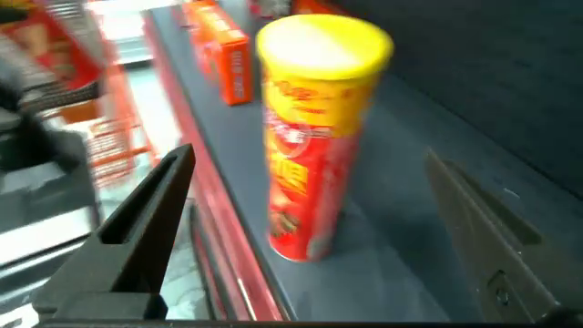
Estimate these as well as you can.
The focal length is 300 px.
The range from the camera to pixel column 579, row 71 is 12in.
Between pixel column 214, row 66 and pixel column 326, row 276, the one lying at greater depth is pixel column 214, row 66.
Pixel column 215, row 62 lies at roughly 17in from the camera.
